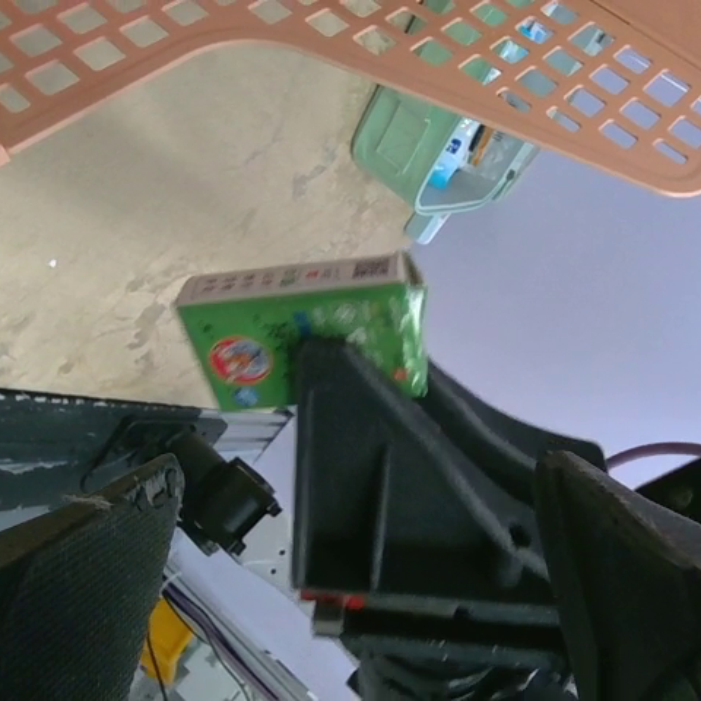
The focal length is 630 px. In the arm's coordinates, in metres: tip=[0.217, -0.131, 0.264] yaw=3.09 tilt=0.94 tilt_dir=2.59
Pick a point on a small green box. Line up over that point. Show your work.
Small green box: at (249, 310)
Where the gripper would land: (277, 384)
Error right in the image ≈ 0.006 m (measured in the arm's xy plane; from this camera angle, the point appears left of the landing spot)
Error up in the image ≈ 0.013 m
Image right, in the arm's axes = (cos(yaw), sin(yaw)) = (cos(3.09), sin(3.09)) = (-0.999, 0.052)
Image up, in the arm's axes = (-sin(yaw), cos(yaw)) = (-0.052, -0.999)
Move = error right × image right + error up × image up = 0.006 × (-0.999, 0.052) + 0.013 × (-0.052, -0.999) = (-0.007, -0.013) m
Goal = tip + move = (0.217, -0.131) + (-0.007, -0.013) = (0.210, -0.144) m
Distance to move = √((-0.007)² + (-0.013)²) = 0.015 m
Already lined up (within 0.02 m)? 0.015 < 0.02, so yes
